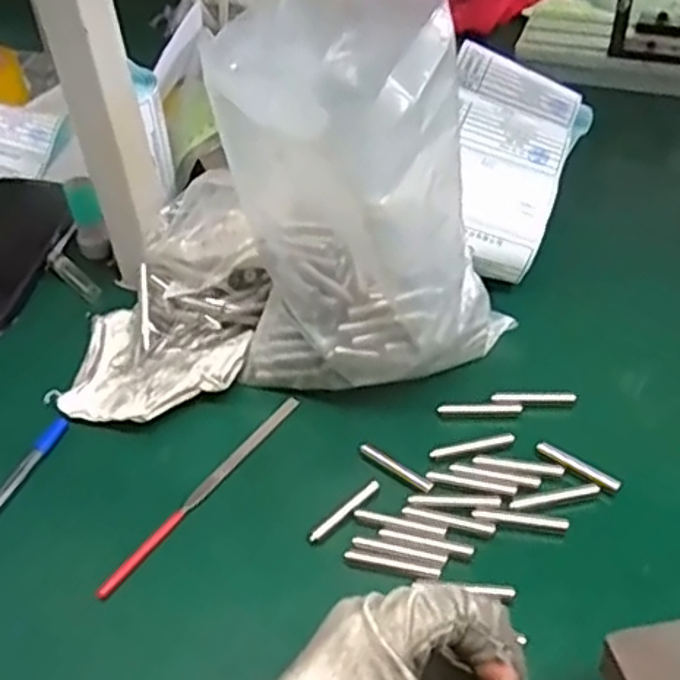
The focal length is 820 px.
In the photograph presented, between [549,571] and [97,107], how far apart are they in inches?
14.62

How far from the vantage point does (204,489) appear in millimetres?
456

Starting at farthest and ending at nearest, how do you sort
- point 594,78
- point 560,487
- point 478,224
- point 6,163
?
point 594,78, point 6,163, point 478,224, point 560,487

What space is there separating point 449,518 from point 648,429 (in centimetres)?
13.0

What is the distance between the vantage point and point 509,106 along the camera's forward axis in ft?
2.02

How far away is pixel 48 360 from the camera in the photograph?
53.2cm

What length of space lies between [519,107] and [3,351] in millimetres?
412

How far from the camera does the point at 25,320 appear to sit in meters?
0.58

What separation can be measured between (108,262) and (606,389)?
36.9cm

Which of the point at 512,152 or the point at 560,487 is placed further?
the point at 512,152

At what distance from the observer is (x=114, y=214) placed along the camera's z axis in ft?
1.82

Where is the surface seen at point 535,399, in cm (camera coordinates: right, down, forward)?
(11.6, 3.6, 48.4)

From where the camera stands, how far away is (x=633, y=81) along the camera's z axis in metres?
0.78

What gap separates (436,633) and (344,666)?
0.04 metres

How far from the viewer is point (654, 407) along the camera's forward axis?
47.7 cm

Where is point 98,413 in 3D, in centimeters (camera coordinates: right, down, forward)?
(-14.5, 4.4, 49.6)

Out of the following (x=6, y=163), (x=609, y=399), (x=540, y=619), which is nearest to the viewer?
(x=540, y=619)

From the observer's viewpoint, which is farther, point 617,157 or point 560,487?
point 617,157

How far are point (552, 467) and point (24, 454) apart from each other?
30.1 cm

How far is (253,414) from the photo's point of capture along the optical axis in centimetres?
49.7

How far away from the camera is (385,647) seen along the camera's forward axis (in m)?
0.30

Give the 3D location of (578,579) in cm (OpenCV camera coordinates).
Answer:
(11.9, 11.9, 40.6)
